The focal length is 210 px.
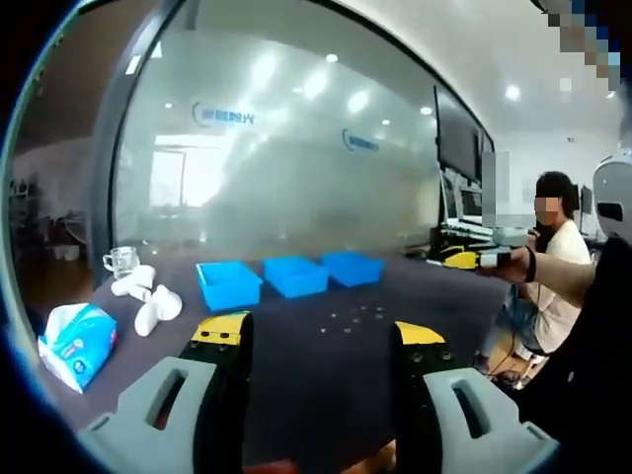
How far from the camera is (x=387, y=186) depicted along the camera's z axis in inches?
42.52

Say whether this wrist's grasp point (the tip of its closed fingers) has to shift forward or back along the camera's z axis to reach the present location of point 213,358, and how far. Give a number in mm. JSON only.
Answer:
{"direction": "back", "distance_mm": 62}

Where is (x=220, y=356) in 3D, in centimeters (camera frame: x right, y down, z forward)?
(-4.1, 5.2, 6.5)

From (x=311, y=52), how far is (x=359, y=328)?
109.3cm

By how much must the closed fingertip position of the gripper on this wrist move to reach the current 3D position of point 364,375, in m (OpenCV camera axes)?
(0.055, 0.132, 0.084)

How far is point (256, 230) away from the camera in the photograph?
74.1 centimetres

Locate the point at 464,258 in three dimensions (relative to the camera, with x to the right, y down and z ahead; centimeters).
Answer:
(24.0, 5.1, 29.2)

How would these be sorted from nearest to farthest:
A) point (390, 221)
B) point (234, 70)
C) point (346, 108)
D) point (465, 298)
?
point (465, 298)
point (234, 70)
point (346, 108)
point (390, 221)

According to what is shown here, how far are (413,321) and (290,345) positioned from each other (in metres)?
0.23

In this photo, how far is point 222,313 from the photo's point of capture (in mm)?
337

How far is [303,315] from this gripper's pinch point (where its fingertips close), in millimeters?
268

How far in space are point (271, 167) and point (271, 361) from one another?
659mm

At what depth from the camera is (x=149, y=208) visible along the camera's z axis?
52.1 cm

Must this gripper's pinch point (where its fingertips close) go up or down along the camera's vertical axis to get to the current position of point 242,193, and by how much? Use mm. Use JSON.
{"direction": "up", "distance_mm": 173}

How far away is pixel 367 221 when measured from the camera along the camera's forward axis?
1028mm

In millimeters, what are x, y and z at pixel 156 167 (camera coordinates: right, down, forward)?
(-553, -202, 516)

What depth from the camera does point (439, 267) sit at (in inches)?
27.00

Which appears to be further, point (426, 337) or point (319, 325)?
point (319, 325)

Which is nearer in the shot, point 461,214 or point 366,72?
point 366,72

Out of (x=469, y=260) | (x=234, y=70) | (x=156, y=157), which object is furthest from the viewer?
(x=234, y=70)

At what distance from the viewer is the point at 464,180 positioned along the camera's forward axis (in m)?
1.25

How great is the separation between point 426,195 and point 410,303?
3.638 ft

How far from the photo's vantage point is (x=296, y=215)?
82.1cm

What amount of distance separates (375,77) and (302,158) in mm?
733

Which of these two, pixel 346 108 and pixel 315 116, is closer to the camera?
pixel 315 116

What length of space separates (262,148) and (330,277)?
0.51 meters

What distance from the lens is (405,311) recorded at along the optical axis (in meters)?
0.38
